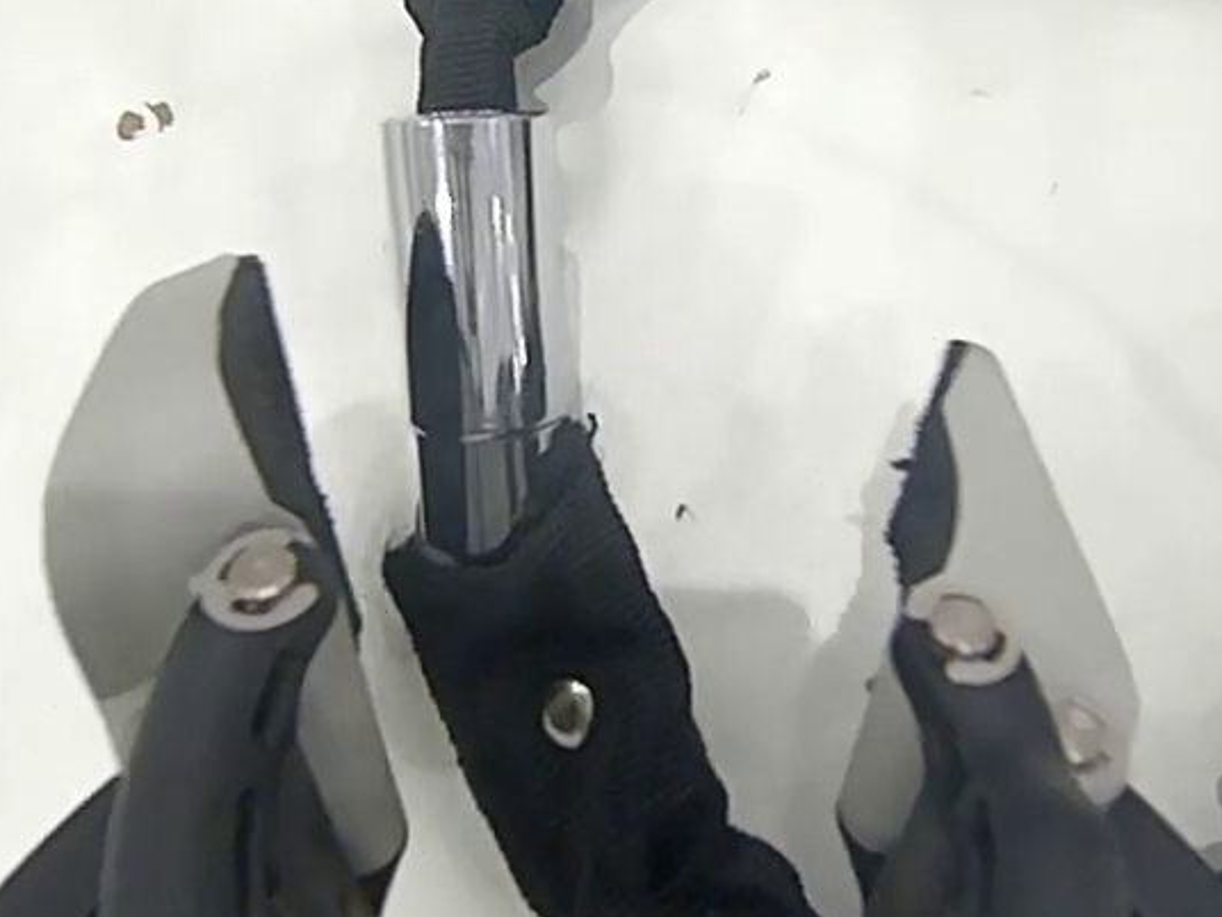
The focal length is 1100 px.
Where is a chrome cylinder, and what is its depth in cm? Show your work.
Pixel: (489, 393)
Opposite edges: (464, 113), (504, 540)
Size in the image = √((504 - 464)² + (540 - 113)²) = 429 px
True size ≈ 4.7 cm
Distance from the camera = focal length × true size / size in the image = 1100 × 4.7 / 429 = 12.1 cm
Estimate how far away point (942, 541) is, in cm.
10.6
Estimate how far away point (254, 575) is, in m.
0.089
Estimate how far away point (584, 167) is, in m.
0.159
